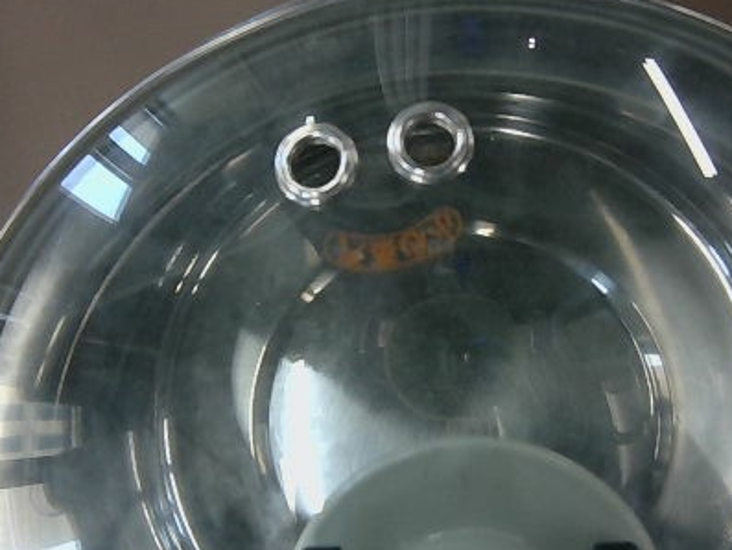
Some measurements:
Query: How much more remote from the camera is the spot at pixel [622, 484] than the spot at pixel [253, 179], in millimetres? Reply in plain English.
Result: The range offset of the spot at pixel [622, 484] beyond the spot at pixel [253, 179] is 39 millimeters.
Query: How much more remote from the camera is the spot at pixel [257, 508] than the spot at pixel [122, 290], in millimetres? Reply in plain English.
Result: The range offset of the spot at pixel [257, 508] beyond the spot at pixel [122, 290] is 58 millimeters.
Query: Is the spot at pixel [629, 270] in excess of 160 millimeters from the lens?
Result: yes
